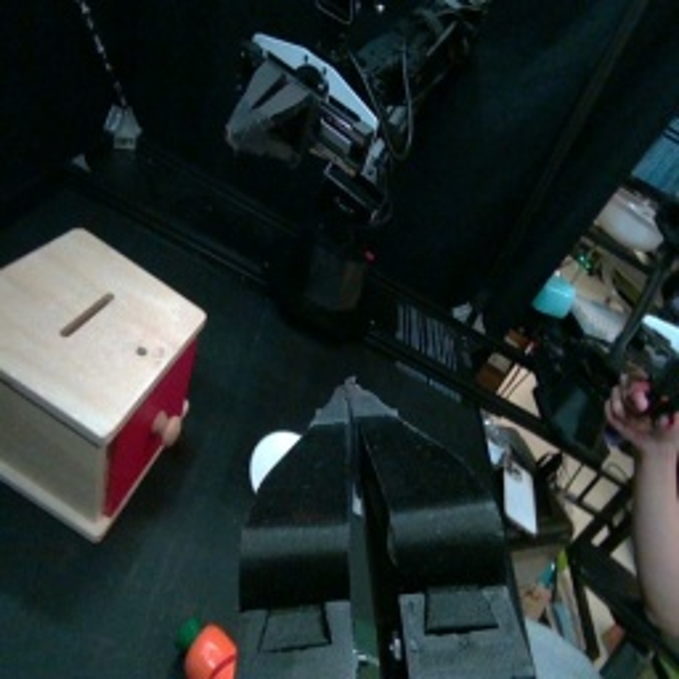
The distance between the lens and the spot at pixel column 303, row 579 is 7.0 centimetres.
The picture puts the spot at pixel column 232, row 582 at a depth of 6.9 centimetres.
In the real scene, the spot at pixel column 192, row 165 and the spot at pixel column 232, row 582 are separated by 78.7 centimetres, point to point.
Out of the spot at pixel column 425, row 568 and the spot at pixel column 192, row 165, closest to the camera is the spot at pixel column 425, row 568.
